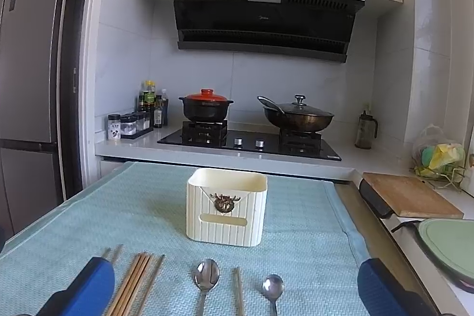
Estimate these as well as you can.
Question: Now determine: the small metal spoon at pixel x=205, y=275 or the wooden board at pixel x=406, y=195, which is farther from the camera?
Answer: the wooden board

Question: Measure the width of the cream utensil holder at pixel x=224, y=202 from the image. In cm, please.
Answer: 15.6 cm

Question: Estimate how far from the lens the green board at pixel x=465, y=247 is. In cm, please.
Answer: 44.8 cm

